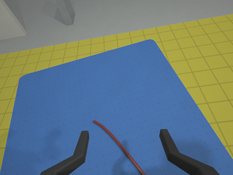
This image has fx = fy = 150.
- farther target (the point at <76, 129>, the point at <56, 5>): point at <56, 5>
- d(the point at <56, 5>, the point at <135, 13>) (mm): 1351
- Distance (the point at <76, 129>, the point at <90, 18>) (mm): 2024
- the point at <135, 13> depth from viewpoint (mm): 1898
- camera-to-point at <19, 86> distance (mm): 356
